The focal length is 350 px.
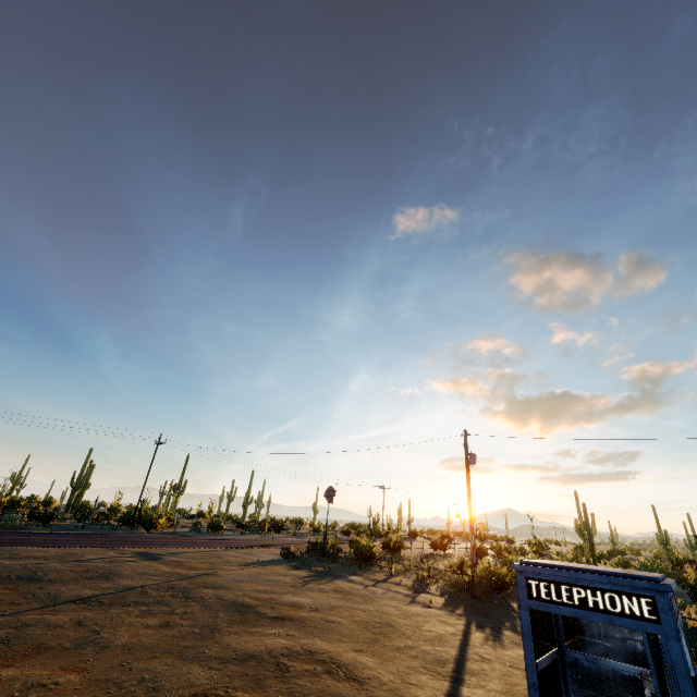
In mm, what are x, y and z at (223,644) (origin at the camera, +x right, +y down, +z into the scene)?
(-2904, 6887, 8117)

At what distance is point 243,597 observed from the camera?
11.9 metres

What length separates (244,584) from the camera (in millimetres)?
13945

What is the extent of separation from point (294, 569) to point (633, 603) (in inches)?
792

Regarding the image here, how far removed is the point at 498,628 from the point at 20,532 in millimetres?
28324

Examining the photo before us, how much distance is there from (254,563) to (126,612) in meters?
10.6

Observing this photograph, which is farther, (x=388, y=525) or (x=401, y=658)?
(x=388, y=525)

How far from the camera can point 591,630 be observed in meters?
3.19

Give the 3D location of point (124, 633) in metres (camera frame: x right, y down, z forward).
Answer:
(-5.30, 6.74, 8.25)

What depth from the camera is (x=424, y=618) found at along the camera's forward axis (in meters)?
12.1

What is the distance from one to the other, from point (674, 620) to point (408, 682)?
279 inches

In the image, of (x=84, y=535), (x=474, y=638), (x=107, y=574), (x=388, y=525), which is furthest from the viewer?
(x=388, y=525)

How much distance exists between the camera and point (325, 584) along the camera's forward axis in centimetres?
1562

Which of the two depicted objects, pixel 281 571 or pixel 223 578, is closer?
pixel 223 578

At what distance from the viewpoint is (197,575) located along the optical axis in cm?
1466

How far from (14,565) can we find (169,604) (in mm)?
7410

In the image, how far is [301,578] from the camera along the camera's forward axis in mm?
16359

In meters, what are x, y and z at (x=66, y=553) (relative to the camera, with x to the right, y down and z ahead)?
(-13.13, 9.57, 16.25)

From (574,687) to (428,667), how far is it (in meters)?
6.50

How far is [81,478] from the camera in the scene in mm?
43719

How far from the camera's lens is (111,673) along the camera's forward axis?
6.44 m

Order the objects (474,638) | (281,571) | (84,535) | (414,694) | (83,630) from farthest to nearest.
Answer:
(84,535) > (281,571) > (474,638) > (83,630) > (414,694)

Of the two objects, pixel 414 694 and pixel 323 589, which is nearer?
pixel 414 694
